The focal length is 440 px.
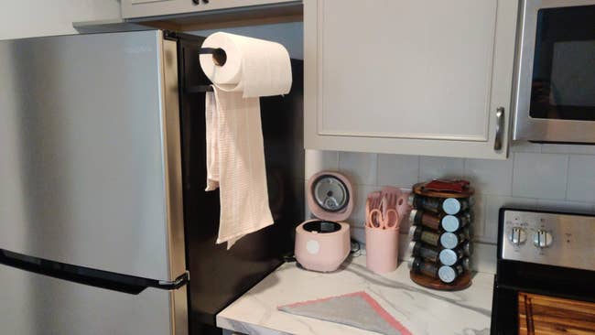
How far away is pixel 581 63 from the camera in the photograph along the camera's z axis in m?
0.95

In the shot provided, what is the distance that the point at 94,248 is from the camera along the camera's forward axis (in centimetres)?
109

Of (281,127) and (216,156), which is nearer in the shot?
(216,156)

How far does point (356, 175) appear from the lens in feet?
5.21

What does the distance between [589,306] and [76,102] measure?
1.37 metres

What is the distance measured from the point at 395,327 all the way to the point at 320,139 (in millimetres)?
538

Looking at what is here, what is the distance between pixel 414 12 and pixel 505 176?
622 millimetres

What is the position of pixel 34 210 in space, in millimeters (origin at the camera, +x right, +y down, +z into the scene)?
(-695, 112, 1162)

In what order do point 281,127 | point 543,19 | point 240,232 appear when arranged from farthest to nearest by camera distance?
point 281,127 → point 240,232 → point 543,19

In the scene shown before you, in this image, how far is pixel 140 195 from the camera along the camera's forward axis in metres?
1.01

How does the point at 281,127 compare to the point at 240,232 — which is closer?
the point at 240,232

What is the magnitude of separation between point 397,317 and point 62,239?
0.89 meters

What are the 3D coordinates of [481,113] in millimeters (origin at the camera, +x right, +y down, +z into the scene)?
(450, -131, 1079)

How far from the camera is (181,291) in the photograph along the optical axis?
3.47 ft

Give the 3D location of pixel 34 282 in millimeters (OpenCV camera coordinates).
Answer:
(-714, 312, 1193)

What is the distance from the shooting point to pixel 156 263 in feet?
3.37

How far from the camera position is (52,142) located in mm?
1090

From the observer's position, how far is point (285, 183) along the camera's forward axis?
1482 millimetres

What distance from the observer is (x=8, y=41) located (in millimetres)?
1109

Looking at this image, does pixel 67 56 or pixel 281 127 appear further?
pixel 281 127

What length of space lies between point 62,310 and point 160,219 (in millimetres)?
434

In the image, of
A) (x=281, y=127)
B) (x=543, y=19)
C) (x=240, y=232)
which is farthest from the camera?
(x=281, y=127)

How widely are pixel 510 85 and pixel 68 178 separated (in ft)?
3.58
